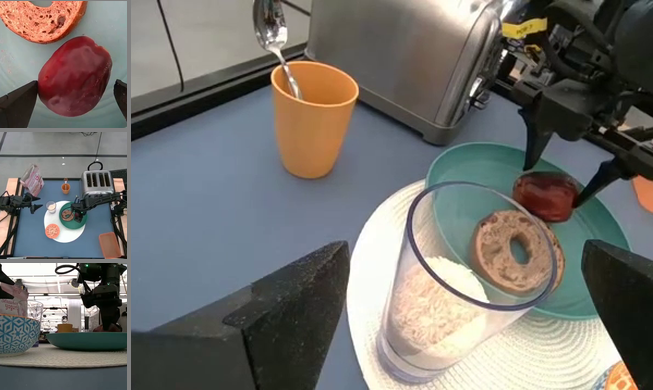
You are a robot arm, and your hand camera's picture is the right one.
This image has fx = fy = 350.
How close are the fingertips to the silver spoon at (276, 39), distance-wise? I need it in millimeters. 307
Is the orange cup at (310, 117) left or right of the robot hand? left
How far away along the pointing direction is the orange cup at (310, 117) from the gripper fingertips? I need it in millimeters. 231
